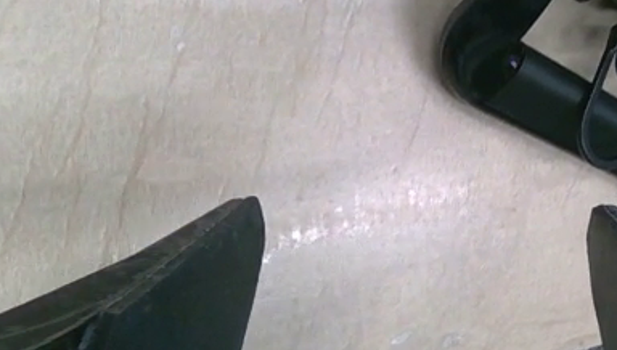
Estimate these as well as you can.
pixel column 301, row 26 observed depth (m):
0.205
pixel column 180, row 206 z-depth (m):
0.206
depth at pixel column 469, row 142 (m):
0.231
